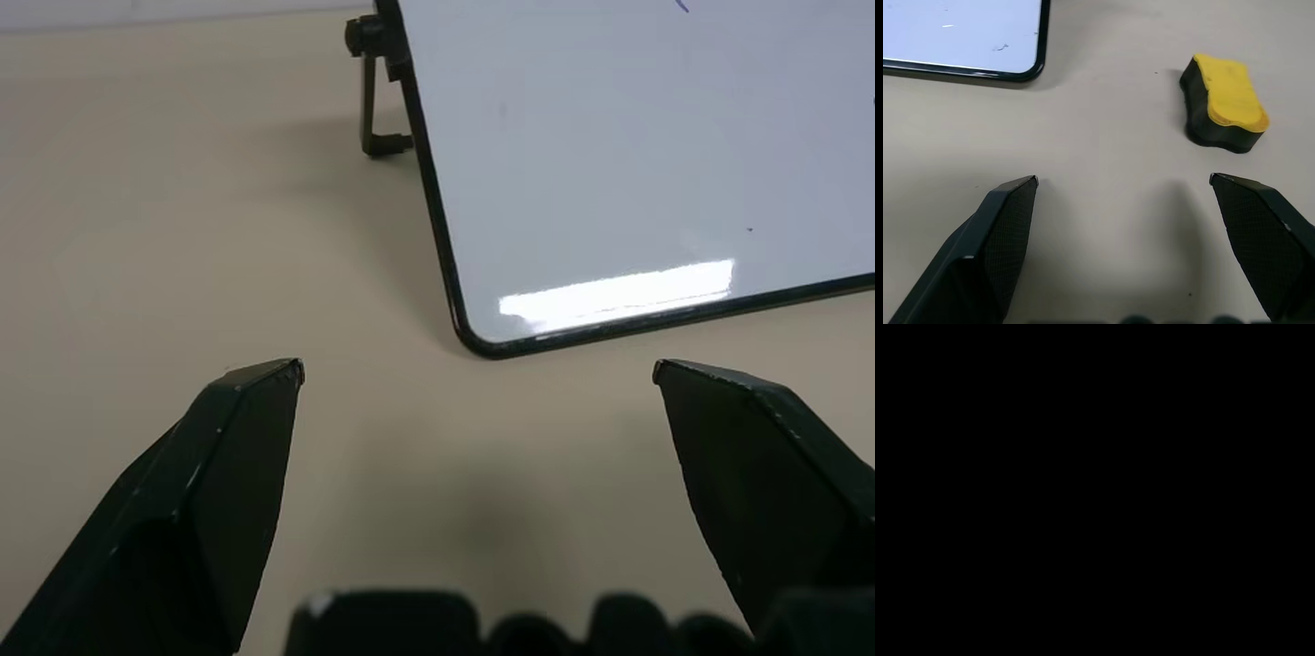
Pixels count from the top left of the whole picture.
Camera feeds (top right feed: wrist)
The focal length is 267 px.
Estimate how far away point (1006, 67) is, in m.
0.125
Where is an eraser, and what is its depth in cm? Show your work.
Location: (1224, 101)
Edge pixels: (1184, 96), (1267, 113)
Size in pixels = √((1267 − 1184)² + (113 − 96)²) = 85 px
Actual size ≈ 4.4 cm
Depth = focal length × actual size / size in pixels = 267 × 4.4 / 85 = 13.8 cm
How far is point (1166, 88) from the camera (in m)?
0.158
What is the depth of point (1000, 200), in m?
0.071
